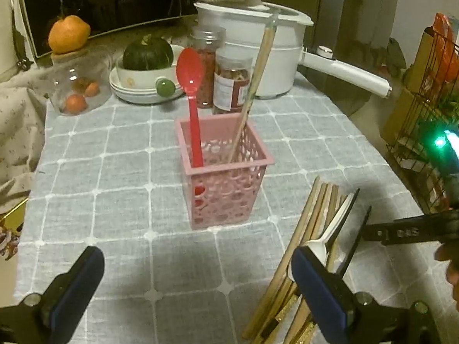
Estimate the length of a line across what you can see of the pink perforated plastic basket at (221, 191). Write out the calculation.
Real size ~ 11.7 cm
Edge pixels: (220, 114), (235, 222)
Size in the image = sqrt((235 - 220)**2 + (222 - 114)**2) = 109 px
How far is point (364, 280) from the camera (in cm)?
20.6
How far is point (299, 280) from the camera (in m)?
0.10
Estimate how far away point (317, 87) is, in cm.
56.6
